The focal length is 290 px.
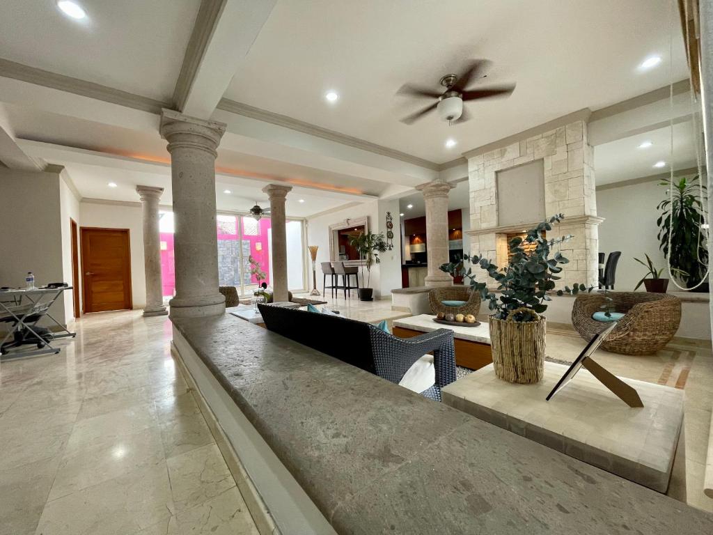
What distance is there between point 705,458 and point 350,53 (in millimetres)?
3625

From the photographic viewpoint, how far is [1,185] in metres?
4.45

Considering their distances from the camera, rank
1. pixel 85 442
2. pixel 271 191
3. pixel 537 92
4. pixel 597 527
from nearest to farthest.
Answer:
pixel 597 527, pixel 85 442, pixel 537 92, pixel 271 191

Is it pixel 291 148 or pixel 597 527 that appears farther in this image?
pixel 291 148

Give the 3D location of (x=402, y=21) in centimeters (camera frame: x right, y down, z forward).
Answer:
(37, -196, 230)

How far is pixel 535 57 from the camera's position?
9.20ft

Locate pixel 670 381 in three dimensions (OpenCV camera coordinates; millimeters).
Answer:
(2519, 912, 2322)

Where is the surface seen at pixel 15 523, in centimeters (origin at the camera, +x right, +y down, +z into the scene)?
(-128, 96, 109)

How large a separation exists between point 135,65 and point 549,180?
5.15 m

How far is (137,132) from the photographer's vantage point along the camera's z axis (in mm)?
3699

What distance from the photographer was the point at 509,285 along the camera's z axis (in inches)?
45.6

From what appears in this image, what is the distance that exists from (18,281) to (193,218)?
13.4 ft

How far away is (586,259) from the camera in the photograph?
4043mm

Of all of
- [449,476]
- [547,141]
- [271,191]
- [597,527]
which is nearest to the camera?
[597,527]

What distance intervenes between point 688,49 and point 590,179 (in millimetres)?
3462

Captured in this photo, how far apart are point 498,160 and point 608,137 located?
141 centimetres

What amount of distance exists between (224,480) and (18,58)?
11.7 ft

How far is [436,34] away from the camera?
2455 millimetres

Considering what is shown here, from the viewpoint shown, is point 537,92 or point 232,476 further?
point 537,92

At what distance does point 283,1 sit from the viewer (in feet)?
6.91

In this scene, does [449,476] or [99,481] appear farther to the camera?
[99,481]

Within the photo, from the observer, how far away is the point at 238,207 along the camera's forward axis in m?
8.77

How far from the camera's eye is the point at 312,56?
2.66 m
